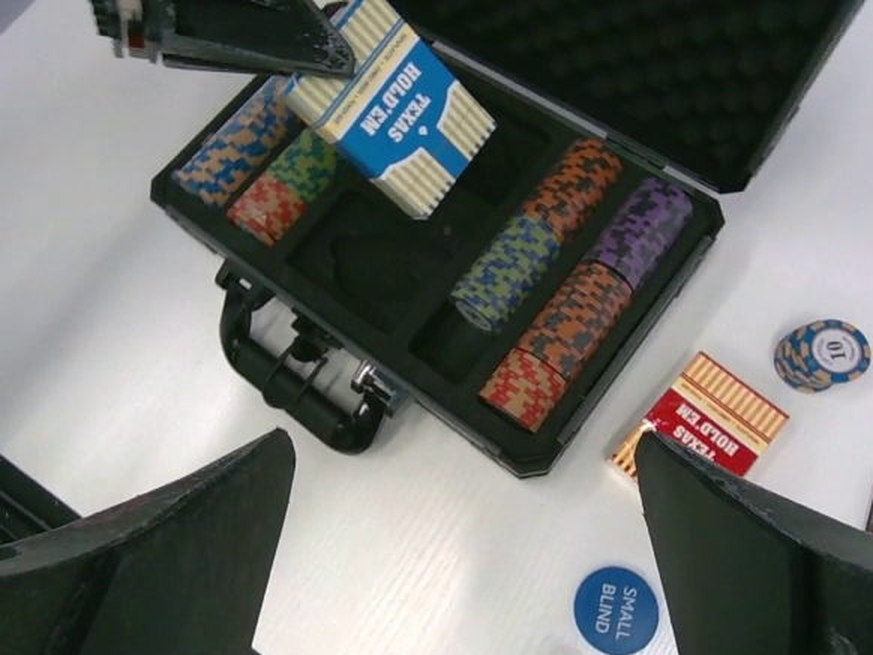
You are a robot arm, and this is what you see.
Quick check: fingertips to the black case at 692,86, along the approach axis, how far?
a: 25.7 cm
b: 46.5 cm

a

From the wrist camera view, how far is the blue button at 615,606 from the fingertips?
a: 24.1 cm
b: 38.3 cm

a

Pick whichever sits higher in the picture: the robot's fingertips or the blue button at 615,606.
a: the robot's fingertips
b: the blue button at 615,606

a

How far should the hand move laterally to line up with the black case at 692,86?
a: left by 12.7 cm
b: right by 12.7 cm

b

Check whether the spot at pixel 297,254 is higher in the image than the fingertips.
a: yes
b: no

a

